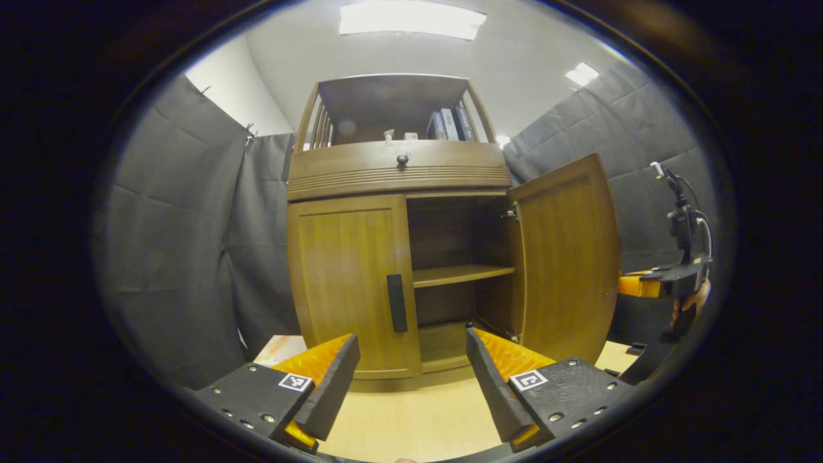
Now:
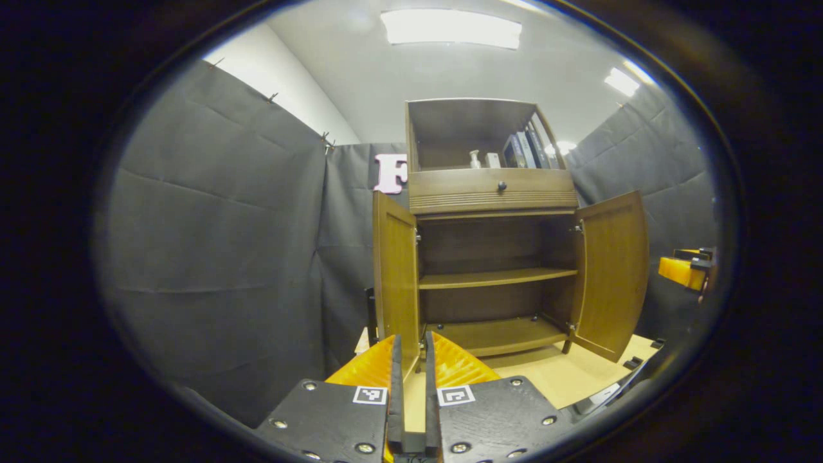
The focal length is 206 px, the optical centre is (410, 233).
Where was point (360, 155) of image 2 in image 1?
[278, 146]
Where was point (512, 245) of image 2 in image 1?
[432, 239]
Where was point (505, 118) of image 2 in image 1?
[431, 95]
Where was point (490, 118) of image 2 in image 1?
[415, 96]
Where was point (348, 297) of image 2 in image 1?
[260, 302]
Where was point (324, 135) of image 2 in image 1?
[248, 126]
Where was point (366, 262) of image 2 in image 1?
[276, 263]
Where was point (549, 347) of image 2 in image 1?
hidden
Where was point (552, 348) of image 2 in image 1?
hidden
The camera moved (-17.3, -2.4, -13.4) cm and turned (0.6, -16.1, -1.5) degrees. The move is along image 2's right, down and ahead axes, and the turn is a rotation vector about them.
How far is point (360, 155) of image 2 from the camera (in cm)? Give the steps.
In image 1: (278, 146)
Lens distortion: too large to triangulate
Estimated depth ≈ 144.6 cm
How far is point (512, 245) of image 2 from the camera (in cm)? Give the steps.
In image 1: (432, 239)
Lens distortion: too large to triangulate
Estimated depth ≈ 91.2 cm
